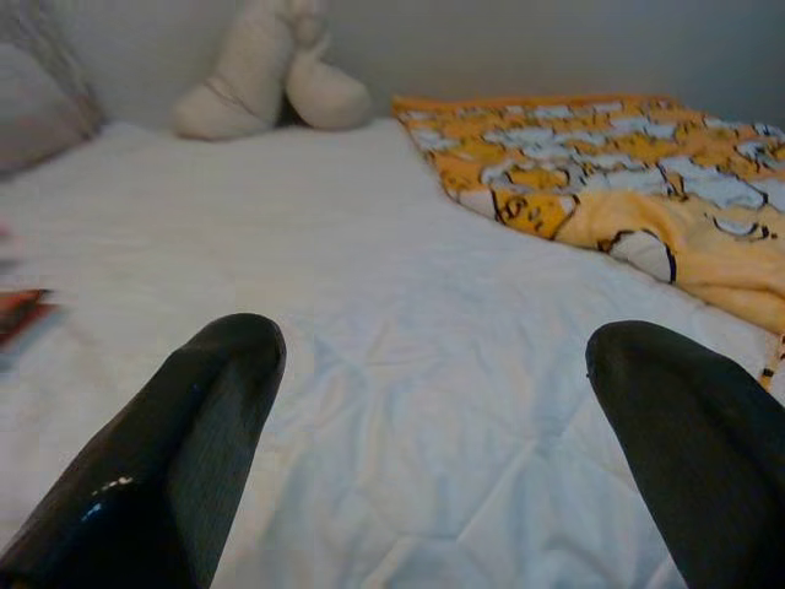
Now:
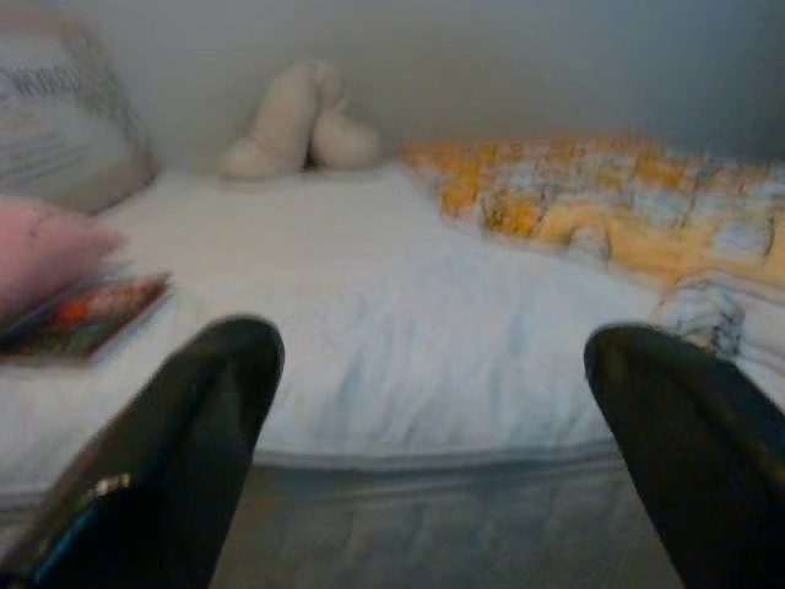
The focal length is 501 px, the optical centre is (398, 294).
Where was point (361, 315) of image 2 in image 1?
[315, 376]
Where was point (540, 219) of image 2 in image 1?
[570, 214]
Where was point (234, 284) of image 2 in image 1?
[145, 306]
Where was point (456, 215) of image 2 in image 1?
[459, 201]
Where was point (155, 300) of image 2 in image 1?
[19, 336]
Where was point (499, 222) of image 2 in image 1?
[515, 216]
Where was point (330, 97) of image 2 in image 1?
[307, 38]
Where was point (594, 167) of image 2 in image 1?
[624, 137]
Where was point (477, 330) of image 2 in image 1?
[489, 412]
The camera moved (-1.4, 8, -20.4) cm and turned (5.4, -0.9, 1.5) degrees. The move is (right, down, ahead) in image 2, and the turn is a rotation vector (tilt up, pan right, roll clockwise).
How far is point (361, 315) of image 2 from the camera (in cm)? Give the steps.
Same point in image 1: (315, 376)
Lens distortion: small
Corrected for the turn = (315, 376) rotated by (-5.4, 0.9, -1.5) degrees = (324, 427)
Disparity in y = 427 − 315 = 112 px
Pixels from centre = 427 − 294 = 133 px
Depth = (focal length × move down − pixels from centre × move ahead) ÷ disparity = (501 × 8 − 133 × (-20.4)) ÷ 112 = (4008 − (-2713.2)) ÷ 112 = 6721.2 ÷ 112 = 60.0 cm
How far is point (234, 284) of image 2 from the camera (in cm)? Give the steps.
Same point in image 1: (145, 306)
Lens distortion: small
Corrected for the turn = (145, 306) rotated by (-5.4, 0.9, -1.5) degrees = (154, 360)
Disparity in x = 154 − 234 = -80 px
Pixels from centre = 154 − 398 = -244 px
Depth = (focal length × move right − pixels from centre × move ahead) ÷ disparity = (501 × (-1.4) − (-244) × (-20.4)) ÷ (-80) = (-701.4 − 4977.6) ÷ (-80) = -5679 ÷ (-80) = 71.0 cm
